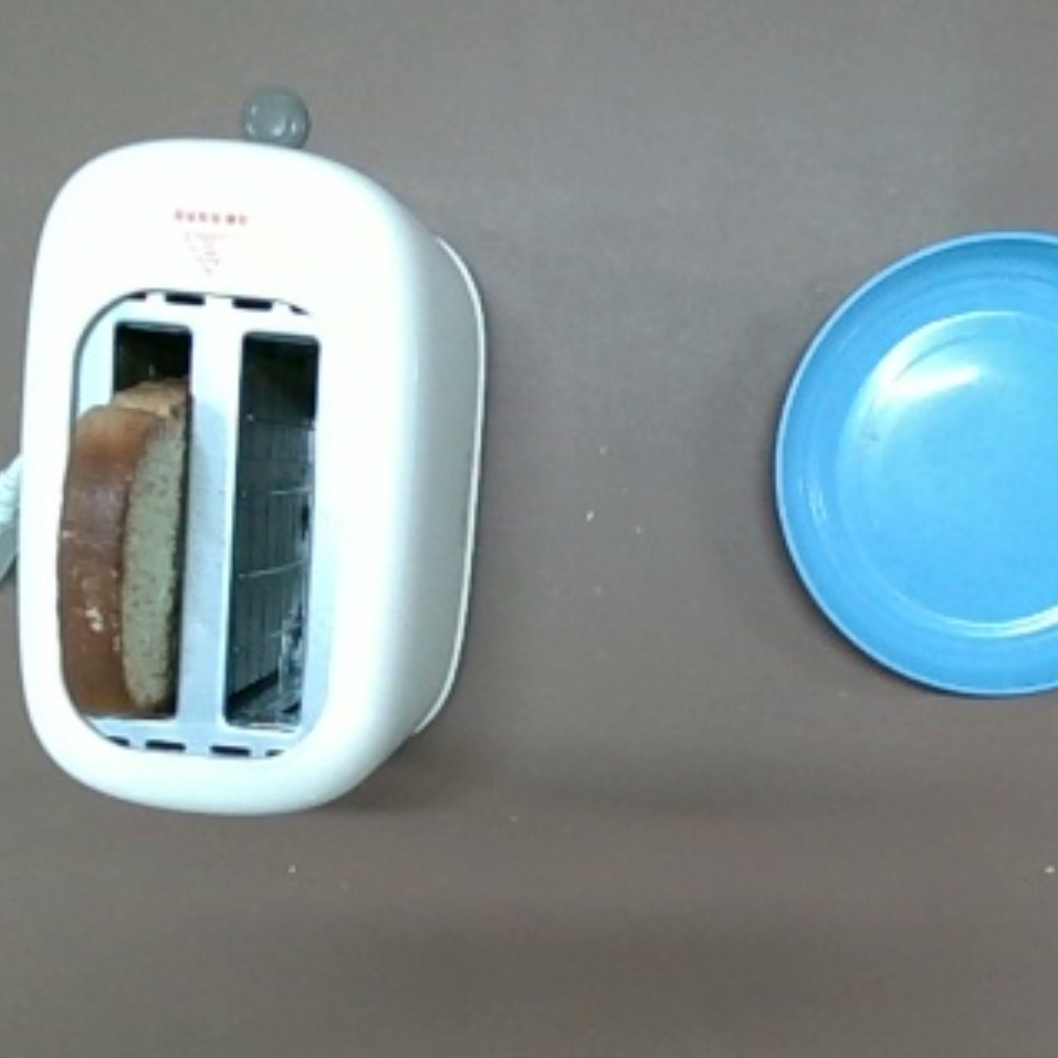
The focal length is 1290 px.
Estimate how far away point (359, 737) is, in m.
0.427
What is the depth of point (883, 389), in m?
0.561
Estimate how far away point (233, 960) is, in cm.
60.1
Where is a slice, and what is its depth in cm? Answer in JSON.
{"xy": [121, 512], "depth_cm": 37.1}
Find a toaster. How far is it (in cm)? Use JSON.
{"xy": [263, 276], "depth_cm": 40.2}
